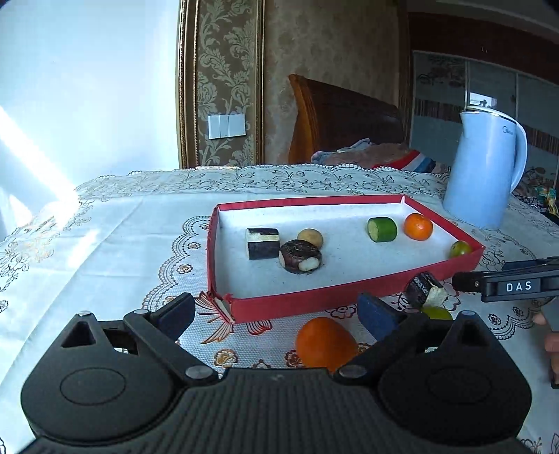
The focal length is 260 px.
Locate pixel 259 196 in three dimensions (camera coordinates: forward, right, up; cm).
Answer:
(47.1, -3.2, 6.4)

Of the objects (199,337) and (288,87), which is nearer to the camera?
(199,337)

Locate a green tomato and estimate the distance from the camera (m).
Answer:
(460,249), 0.267 m

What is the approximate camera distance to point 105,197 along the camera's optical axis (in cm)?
47.2

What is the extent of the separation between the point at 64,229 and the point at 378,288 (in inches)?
18.65

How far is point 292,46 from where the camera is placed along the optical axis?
1.11 meters

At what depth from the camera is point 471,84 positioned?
7.661 ft

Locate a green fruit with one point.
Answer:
(437,313)

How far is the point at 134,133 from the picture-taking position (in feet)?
2.40

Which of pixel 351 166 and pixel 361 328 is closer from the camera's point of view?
pixel 361 328

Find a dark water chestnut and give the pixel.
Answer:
(300,257)

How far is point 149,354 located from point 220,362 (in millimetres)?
116

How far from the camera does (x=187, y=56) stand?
2.305 feet

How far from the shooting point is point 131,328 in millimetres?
78

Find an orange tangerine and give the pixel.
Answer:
[325,344]

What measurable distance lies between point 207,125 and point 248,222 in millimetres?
675

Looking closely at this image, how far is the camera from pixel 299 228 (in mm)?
360

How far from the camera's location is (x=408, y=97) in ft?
9.00

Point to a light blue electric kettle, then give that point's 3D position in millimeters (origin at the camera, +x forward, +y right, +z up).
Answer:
(486,171), at (366, 396, 115)

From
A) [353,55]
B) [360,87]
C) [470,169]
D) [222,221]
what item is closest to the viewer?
[222,221]

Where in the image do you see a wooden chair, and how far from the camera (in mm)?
[342,119], 1459 mm

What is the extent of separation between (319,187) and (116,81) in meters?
0.72

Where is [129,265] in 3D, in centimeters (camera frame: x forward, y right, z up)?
(27.0, -17.1, -3.9)
